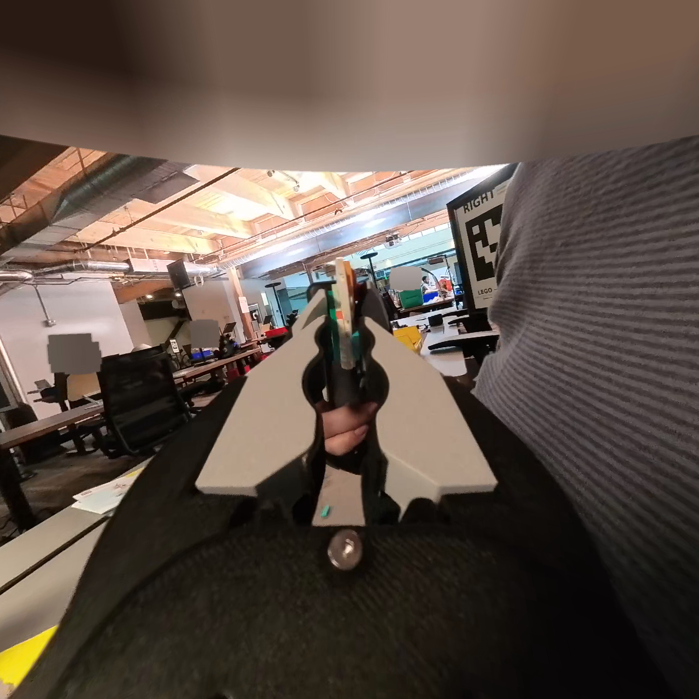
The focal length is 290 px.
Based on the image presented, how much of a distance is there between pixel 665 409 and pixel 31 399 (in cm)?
713.7

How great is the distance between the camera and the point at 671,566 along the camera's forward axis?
86 mm

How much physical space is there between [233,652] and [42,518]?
3255mm

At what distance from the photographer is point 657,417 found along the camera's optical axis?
96 millimetres

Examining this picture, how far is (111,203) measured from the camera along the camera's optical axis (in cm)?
311.5

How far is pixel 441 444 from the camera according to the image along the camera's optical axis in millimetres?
73

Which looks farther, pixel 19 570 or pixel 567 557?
pixel 19 570

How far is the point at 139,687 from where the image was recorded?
0.122 ft

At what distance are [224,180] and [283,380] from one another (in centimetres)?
545.5

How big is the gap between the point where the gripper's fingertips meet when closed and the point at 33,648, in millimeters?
450

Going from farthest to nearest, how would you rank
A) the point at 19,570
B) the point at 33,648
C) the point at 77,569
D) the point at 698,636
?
the point at 19,570 > the point at 77,569 > the point at 33,648 > the point at 698,636

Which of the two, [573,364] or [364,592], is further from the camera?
[573,364]

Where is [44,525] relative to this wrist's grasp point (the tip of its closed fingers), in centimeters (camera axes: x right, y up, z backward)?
(-54.7, -33.0, -37.3)

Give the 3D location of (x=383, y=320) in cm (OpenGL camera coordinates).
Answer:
(2.0, 1.7, -17.4)

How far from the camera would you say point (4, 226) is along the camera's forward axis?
3489 mm

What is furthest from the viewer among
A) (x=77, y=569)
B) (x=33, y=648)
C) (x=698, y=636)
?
(x=77, y=569)

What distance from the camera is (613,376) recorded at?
0.113m

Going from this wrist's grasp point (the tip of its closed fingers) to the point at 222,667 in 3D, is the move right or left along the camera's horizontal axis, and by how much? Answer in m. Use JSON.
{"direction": "left", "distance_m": 0.017}

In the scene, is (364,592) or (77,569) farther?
(77,569)

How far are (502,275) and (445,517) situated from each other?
199 mm

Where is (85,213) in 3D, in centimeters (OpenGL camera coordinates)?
(-285.8, 147.4, -317.8)

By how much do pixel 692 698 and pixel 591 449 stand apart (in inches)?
2.56

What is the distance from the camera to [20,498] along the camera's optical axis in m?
1.715

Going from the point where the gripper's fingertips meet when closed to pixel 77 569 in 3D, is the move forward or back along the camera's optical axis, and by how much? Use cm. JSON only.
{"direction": "forward", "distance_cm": 23.0}

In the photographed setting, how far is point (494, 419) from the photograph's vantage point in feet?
0.265

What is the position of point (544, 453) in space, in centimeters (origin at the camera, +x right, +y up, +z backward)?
(9.0, -4.8, -13.6)

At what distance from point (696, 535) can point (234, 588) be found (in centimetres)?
12.0
